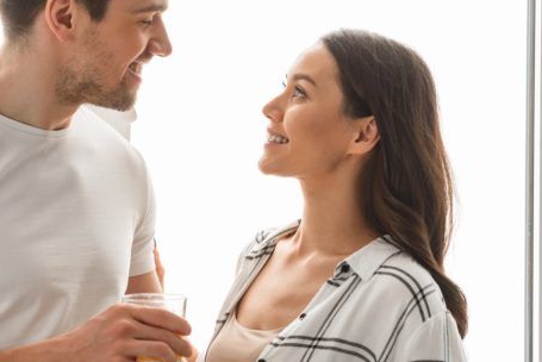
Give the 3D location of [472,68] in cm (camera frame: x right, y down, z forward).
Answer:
(40, -23, 219)

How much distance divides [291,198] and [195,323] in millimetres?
307

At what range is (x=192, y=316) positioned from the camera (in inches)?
82.1

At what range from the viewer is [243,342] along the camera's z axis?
5.70ft

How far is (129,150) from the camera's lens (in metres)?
1.84

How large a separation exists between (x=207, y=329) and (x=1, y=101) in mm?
670

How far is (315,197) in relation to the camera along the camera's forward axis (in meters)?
1.80

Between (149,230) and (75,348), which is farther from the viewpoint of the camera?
(149,230)

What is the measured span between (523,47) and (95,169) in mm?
960

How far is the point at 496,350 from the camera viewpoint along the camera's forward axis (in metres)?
2.20

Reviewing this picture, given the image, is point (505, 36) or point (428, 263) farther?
point (505, 36)

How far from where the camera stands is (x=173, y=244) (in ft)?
6.90

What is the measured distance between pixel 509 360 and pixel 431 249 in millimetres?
529

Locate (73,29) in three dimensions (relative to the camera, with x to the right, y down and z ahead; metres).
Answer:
(-0.31, -0.23, 1.65)

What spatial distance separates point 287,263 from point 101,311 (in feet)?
1.19

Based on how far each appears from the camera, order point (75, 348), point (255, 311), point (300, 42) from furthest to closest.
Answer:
point (300, 42), point (255, 311), point (75, 348)

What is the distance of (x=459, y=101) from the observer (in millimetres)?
2192

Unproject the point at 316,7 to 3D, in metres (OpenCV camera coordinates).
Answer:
(0.09, -0.34, 2.13)

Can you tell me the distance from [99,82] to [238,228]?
0.56 m

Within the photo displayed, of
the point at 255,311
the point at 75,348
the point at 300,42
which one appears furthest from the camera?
the point at 300,42

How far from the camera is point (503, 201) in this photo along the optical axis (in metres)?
2.20

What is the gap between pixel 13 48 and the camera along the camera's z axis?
1674 mm
